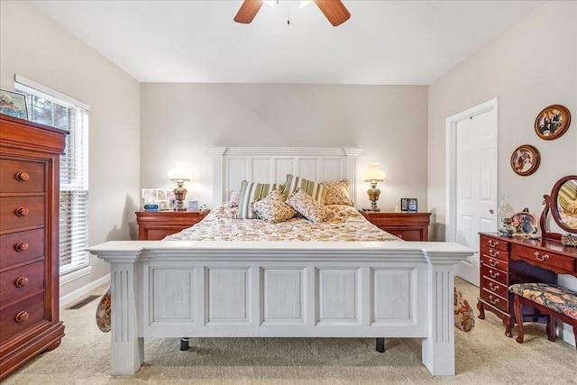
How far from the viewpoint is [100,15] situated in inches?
102

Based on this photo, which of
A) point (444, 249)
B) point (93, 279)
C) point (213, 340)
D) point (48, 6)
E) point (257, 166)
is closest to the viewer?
point (444, 249)

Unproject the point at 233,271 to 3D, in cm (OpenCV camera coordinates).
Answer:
(-31, 45, 166)

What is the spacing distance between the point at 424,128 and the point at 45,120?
452 centimetres

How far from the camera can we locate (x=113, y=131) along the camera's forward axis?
3615mm

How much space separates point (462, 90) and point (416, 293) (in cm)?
289

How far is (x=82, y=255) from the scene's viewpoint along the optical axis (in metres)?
3.13

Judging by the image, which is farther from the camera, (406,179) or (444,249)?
(406,179)

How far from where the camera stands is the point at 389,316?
1658mm

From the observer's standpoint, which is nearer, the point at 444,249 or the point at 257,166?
the point at 444,249

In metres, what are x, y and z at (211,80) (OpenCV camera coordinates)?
(-1.08, -1.57, 4.11)

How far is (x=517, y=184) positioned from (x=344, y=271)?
2.10 metres

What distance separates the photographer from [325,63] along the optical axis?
3.54m

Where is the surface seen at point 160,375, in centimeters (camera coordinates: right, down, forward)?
(-73, 105, 168)

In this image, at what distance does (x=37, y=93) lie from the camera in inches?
101

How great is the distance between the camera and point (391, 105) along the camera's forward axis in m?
4.27

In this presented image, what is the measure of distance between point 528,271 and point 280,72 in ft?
10.9

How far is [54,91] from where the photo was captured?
2693mm

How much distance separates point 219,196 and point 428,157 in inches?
121

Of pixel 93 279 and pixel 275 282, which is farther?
pixel 93 279

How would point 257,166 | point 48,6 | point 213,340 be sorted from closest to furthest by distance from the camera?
point 213,340 → point 48,6 → point 257,166

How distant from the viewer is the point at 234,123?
13.9ft

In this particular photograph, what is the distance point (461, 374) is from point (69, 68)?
160 inches
